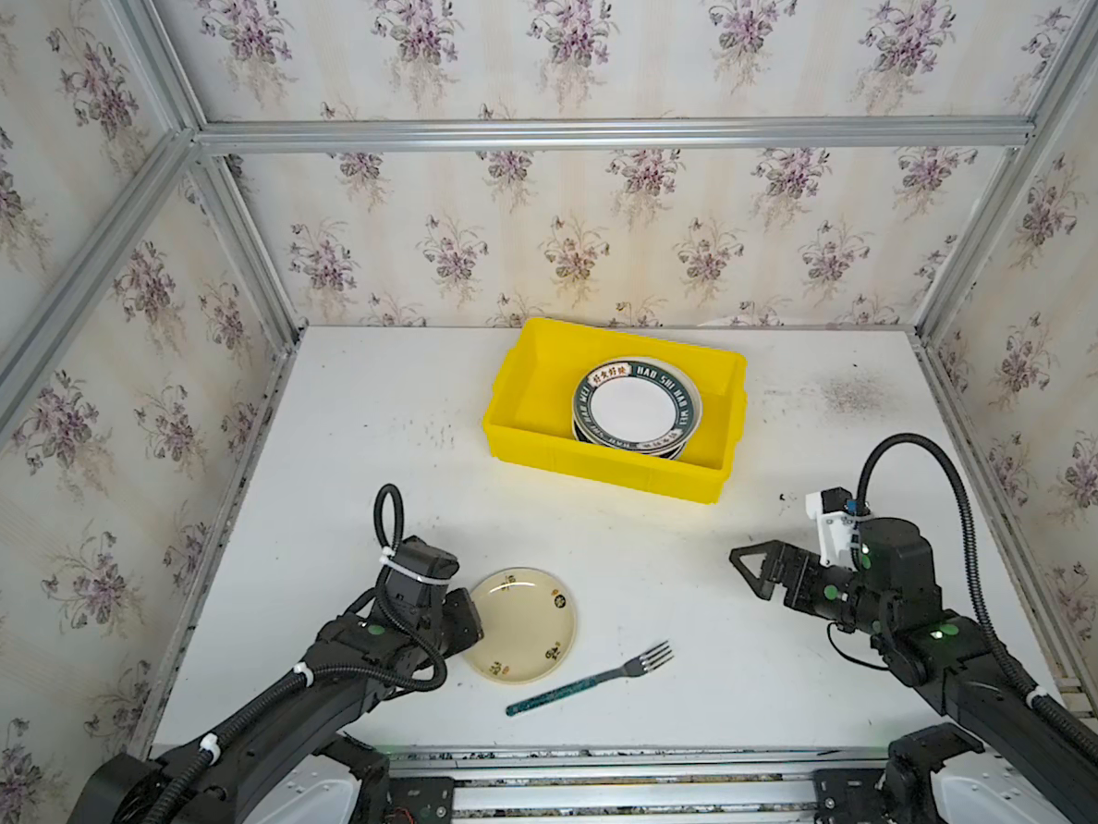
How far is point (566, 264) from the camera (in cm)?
120.5
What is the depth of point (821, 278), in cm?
122.8
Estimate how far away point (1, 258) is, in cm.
67.5
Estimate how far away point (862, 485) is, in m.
0.747
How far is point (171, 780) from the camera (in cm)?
43.2
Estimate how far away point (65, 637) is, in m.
0.741
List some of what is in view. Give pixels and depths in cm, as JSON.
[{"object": "green text-rimmed white plate", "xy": [652, 407], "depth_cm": 105.1}, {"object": "yellow plastic bin", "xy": [528, 420], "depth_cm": 111.9}]
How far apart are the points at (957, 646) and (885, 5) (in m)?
0.802
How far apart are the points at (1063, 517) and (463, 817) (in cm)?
89.3
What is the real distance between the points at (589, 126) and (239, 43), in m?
0.498
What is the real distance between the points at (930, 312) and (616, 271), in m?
0.589
